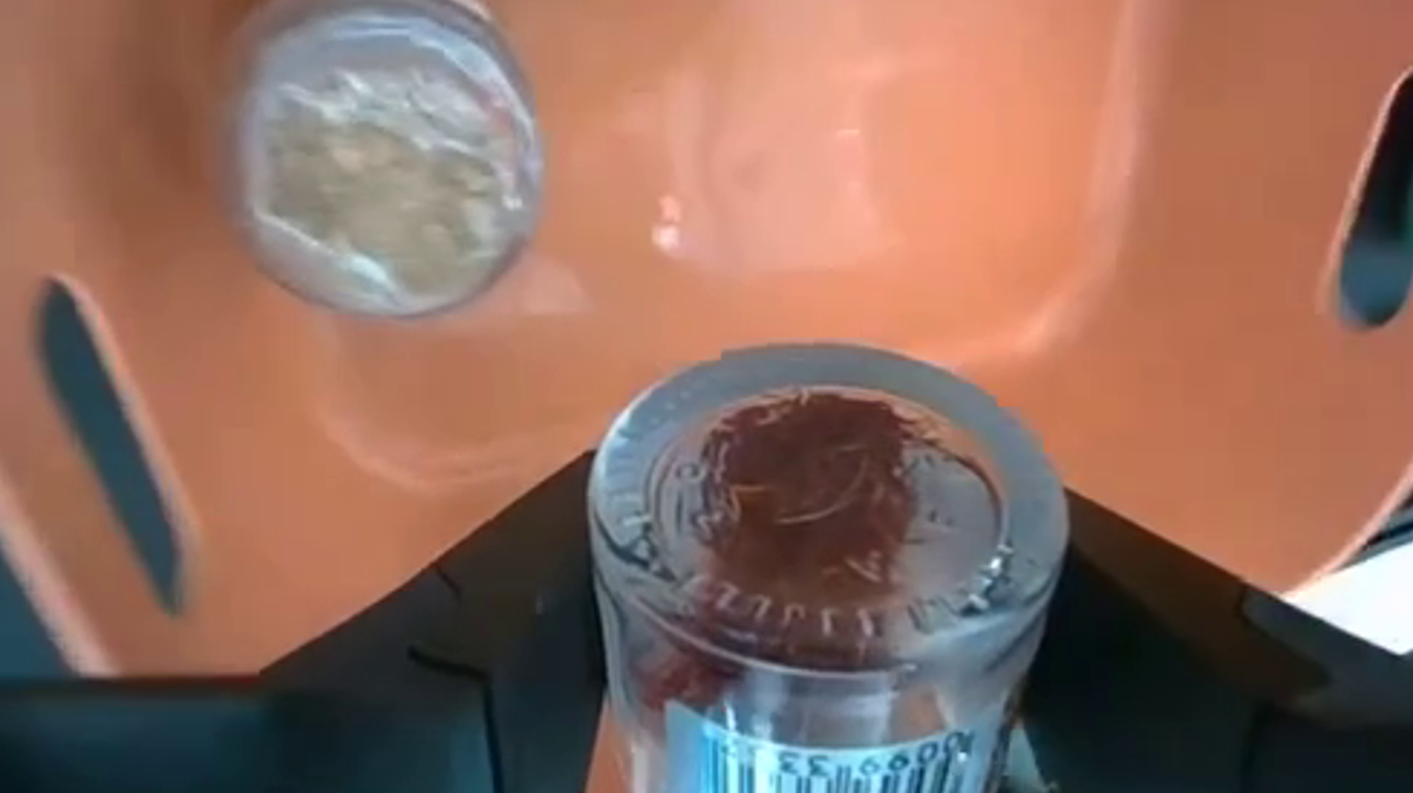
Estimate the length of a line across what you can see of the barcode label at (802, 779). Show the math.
Real size ≈ 2.9 cm
Endpoints: (674, 775), (991, 786)
Size in the image = sqrt((991 - 674)^2 + (786 - 775)^2) = 317 px
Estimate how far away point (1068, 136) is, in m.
0.20
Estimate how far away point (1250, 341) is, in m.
0.18
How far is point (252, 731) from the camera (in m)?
0.03
